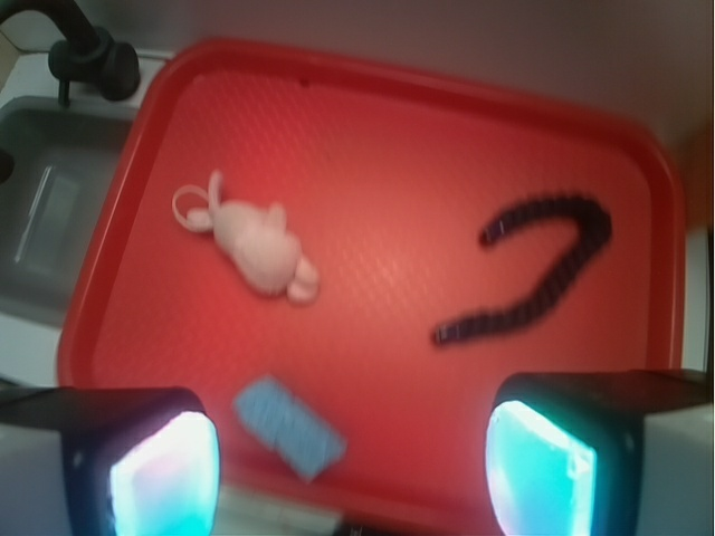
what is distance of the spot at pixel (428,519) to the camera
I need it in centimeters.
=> 22.1 cm
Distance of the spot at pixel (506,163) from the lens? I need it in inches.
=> 10.9 in
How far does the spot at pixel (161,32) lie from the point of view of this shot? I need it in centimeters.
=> 28.9 cm
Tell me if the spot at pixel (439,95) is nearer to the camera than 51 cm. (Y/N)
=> Y
